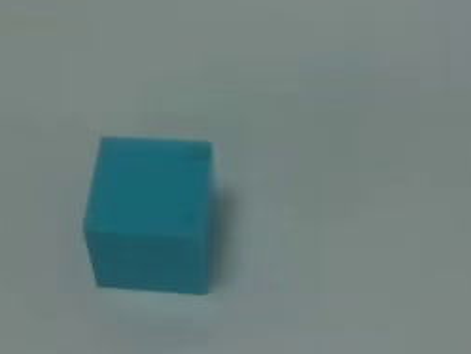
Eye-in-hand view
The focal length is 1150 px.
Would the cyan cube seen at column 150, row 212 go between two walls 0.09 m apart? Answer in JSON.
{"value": true}
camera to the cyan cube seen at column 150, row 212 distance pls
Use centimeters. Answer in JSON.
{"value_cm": 38.5}
